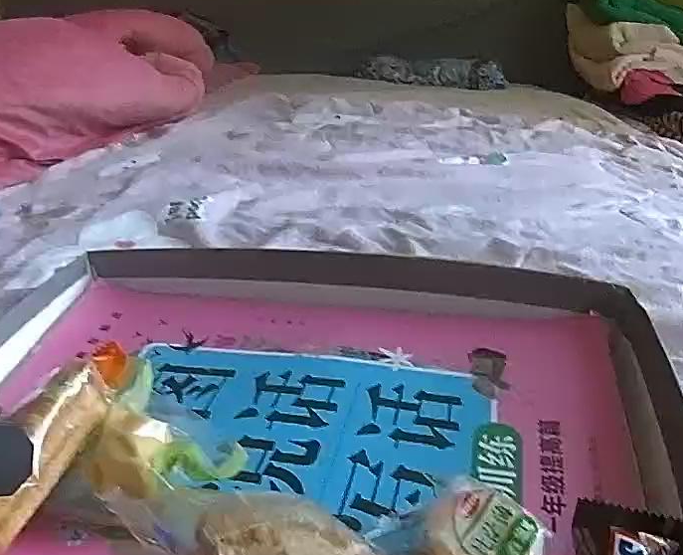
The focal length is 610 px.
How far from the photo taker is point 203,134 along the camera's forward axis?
32.13 inches

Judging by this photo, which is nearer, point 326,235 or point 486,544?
point 486,544

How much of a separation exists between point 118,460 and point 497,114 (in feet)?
2.99

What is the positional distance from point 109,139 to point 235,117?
19.2cm

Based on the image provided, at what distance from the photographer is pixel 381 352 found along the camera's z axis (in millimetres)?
283

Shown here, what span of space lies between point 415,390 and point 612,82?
1.59 meters

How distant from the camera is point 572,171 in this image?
0.71 meters

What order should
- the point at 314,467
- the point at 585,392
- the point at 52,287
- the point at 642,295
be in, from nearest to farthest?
the point at 314,467
the point at 585,392
the point at 52,287
the point at 642,295

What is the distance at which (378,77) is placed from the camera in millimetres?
1786

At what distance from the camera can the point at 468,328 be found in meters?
0.30

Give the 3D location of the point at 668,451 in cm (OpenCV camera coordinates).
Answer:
(12.7, 5.3, 20.1)

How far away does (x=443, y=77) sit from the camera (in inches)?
67.23

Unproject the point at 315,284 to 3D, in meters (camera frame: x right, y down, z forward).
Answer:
(-0.014, 0.004, 0.325)

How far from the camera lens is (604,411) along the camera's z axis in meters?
0.24

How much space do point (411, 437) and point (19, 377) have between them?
0.621 ft

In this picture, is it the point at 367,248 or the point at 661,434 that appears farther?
the point at 367,248

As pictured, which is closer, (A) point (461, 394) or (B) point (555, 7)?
(A) point (461, 394)

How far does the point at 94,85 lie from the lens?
0.79 m

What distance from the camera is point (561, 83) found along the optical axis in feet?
6.11

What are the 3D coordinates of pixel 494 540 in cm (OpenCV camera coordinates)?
(4.4, 6.6, 15.0)

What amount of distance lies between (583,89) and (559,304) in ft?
5.91

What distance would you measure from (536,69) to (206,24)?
1038 mm

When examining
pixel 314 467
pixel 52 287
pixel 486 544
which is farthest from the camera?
pixel 52 287
